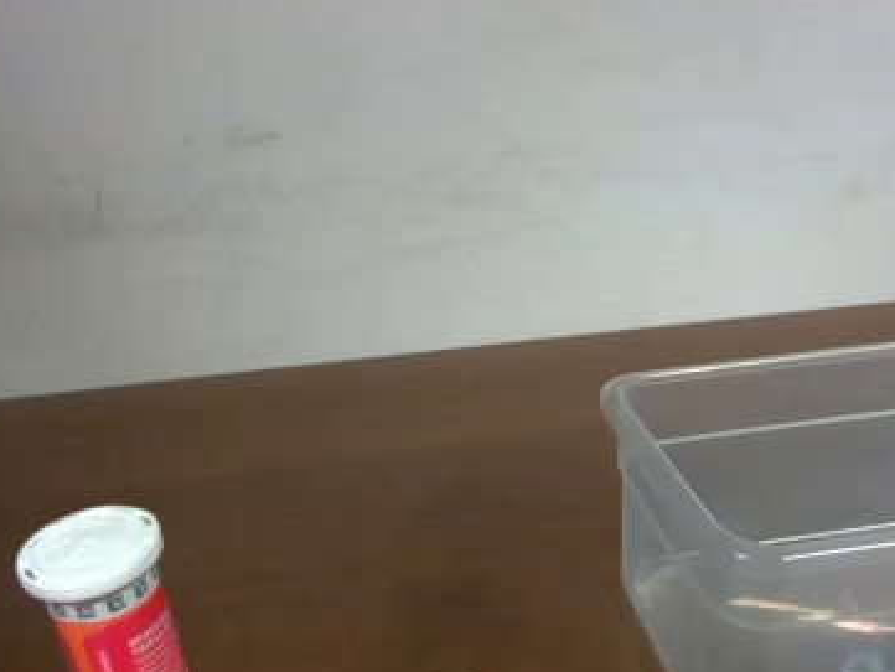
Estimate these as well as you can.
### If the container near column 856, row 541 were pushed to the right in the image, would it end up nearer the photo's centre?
No.

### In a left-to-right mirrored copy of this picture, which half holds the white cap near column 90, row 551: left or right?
Right.

